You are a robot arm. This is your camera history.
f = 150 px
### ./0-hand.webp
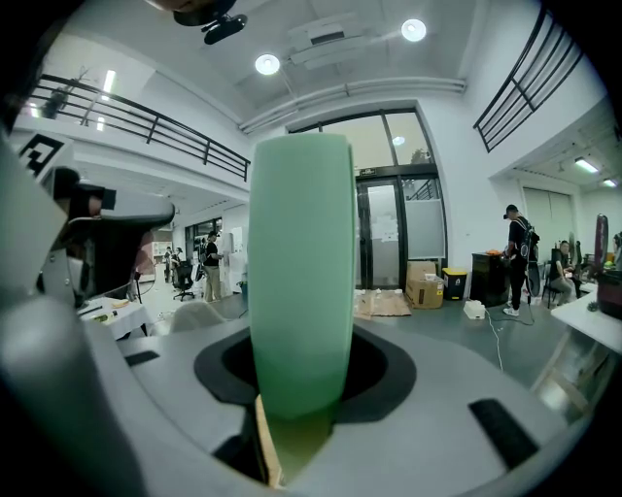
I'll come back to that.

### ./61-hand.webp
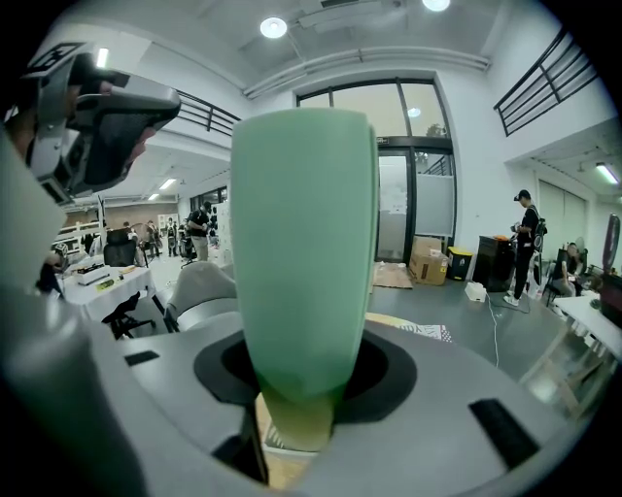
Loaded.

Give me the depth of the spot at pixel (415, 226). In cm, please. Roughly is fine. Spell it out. two hundred forty-six centimetres
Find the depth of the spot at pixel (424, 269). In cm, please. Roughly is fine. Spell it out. one hundred eighty-seven centimetres
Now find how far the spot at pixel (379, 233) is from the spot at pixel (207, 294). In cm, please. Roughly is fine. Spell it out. two hundred eighty-nine centimetres
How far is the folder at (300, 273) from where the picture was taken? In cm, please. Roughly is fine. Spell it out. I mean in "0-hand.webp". nine centimetres
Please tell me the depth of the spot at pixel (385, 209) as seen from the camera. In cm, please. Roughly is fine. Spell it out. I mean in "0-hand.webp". two hundred seventy-two centimetres
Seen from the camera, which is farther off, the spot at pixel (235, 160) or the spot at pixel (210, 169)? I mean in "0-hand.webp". the spot at pixel (235, 160)
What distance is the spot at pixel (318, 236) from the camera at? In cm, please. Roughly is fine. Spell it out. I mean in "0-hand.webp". nine centimetres
